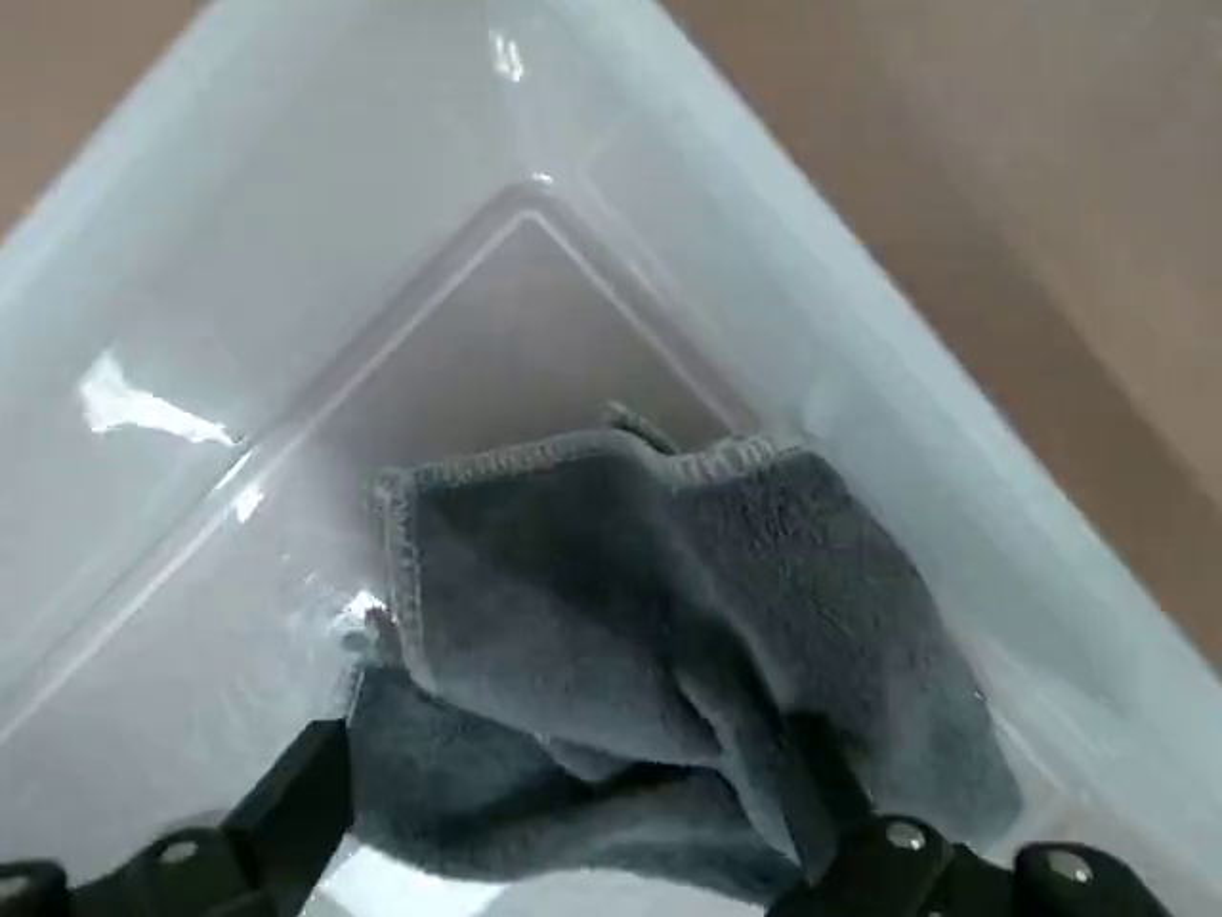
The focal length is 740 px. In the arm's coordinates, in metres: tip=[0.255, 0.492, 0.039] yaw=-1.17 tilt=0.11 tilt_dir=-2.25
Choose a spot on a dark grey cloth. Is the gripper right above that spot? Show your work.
Dark grey cloth: pixel (659, 660)
Going straight down, the gripper lands at: (573, 720)
Error right in the image ≈ 0.018 m
Error up in the image ≈ 0.014 m
Image right, in the arm's axes = (cos(yaw), sin(yaw)) = (cos(-1.17), sin(-1.17)) = (0.390, -0.921)
Image up, in the arm's axes = (-sin(yaw), cos(yaw)) = (0.921, 0.390)
Move = error right × image right + error up × image up = 0.018 × (0.390, -0.921) + 0.014 × (0.921, 0.390) = (0.020, -0.011) m
New position = tip + move = (0.255, 0.492) + (0.020, -0.011) = (0.275, 0.481) m
Length of the move = √(0.020² + (-0.011)²) = 0.023 m
Lined up (within 0.02 m)? 0.023 ≥ 0.02, so no
